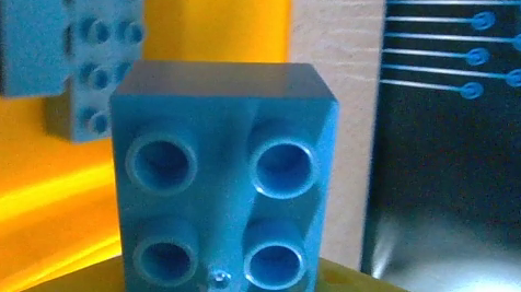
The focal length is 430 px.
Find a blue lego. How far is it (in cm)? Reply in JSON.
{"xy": [223, 146], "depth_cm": 6.3}
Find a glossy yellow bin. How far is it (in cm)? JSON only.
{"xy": [21, 199], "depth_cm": 15.5}
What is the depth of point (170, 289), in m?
0.073
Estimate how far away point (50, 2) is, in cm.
12.0
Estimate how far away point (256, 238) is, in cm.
6.7
